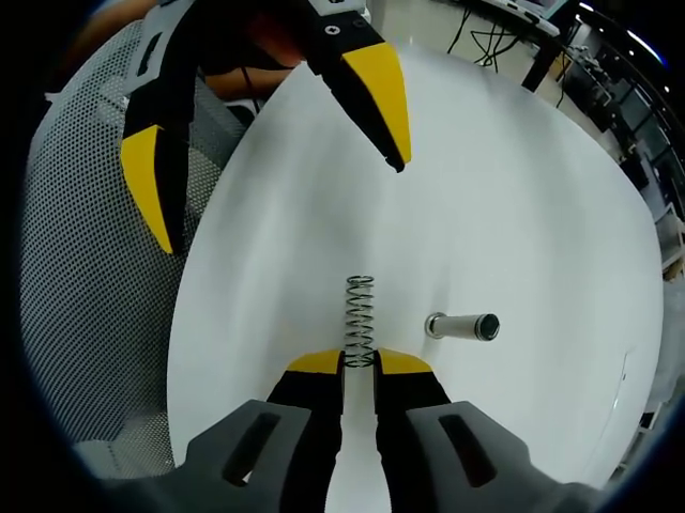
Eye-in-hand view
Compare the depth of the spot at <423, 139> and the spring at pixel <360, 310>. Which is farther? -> The spot at <423, 139>.
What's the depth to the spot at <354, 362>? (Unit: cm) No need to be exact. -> ~12 cm.
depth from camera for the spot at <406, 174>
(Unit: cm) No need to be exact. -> ~16 cm.
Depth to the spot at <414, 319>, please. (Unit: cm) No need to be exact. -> ~13 cm.
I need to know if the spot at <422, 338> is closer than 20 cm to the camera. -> Yes.
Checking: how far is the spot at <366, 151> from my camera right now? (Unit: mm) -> ~165 mm.
